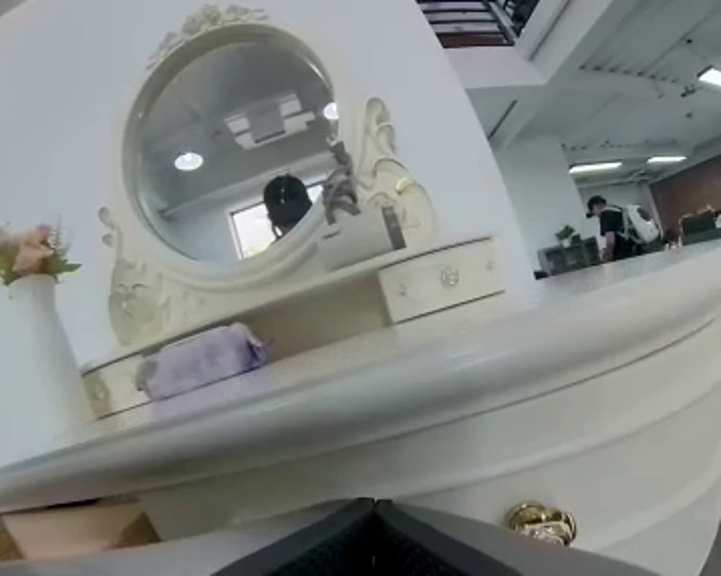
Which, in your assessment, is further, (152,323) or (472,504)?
(152,323)

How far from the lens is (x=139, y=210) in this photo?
1.810 feet

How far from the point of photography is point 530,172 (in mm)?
3535

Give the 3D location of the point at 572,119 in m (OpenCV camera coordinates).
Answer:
(2.590, -2.224, 3.214)

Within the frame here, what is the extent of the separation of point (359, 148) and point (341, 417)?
522mm

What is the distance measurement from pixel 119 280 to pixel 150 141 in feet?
1.01

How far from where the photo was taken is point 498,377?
98 mm

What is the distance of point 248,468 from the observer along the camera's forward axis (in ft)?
0.36

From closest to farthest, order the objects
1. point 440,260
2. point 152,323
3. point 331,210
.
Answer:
point 440,260, point 331,210, point 152,323

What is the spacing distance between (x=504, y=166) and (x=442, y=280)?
12.700 ft

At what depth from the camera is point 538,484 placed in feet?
0.34

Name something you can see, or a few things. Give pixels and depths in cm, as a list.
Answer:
- gold knob (544, 524): 8.9 cm

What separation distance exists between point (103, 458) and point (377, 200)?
1.622 feet

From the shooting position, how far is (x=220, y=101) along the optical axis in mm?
598

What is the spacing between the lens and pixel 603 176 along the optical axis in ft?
12.98

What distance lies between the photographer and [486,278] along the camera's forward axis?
39.8cm

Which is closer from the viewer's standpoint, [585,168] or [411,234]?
[411,234]

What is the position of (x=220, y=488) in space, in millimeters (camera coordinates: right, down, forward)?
(-69, 93, 119)
